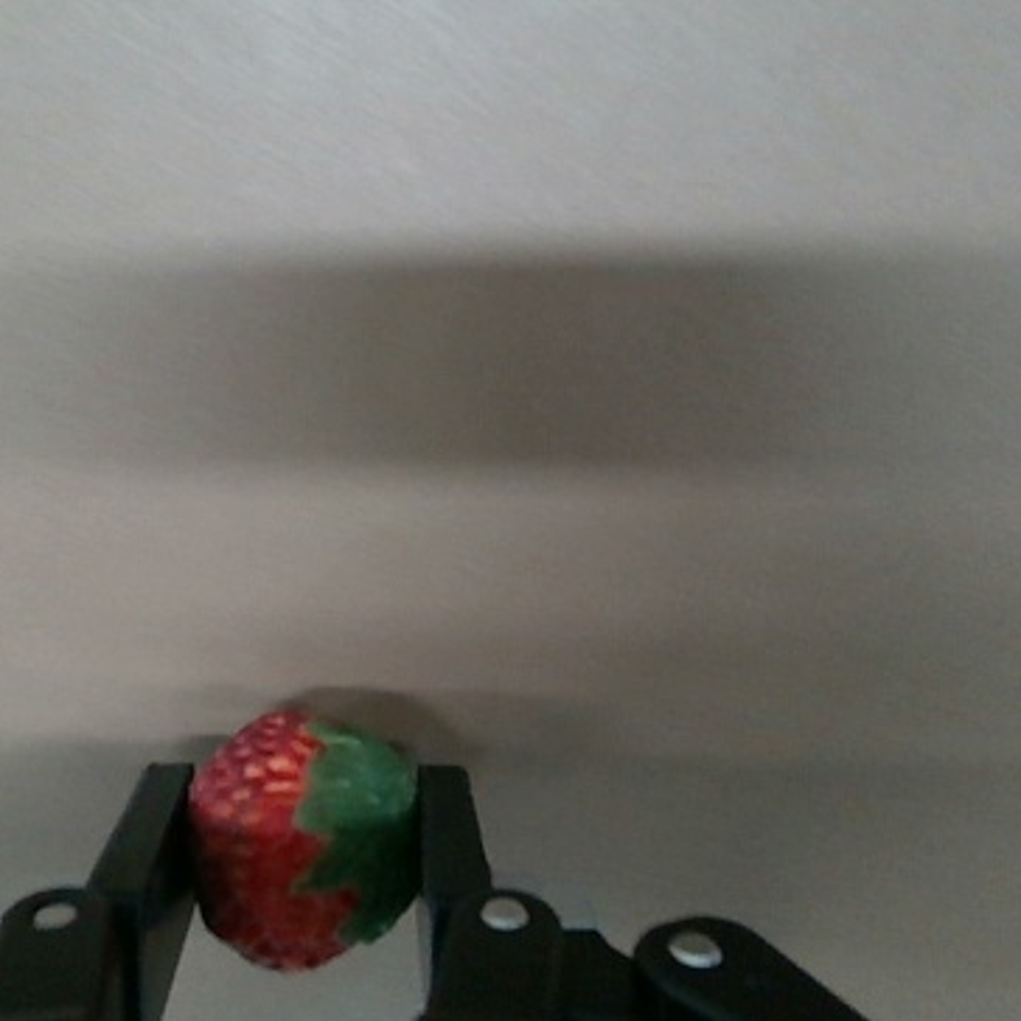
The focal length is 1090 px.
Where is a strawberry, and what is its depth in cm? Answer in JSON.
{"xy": [298, 842], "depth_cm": 13.4}
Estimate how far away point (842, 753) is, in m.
0.151
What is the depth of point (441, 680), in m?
0.155
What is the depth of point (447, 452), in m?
0.147
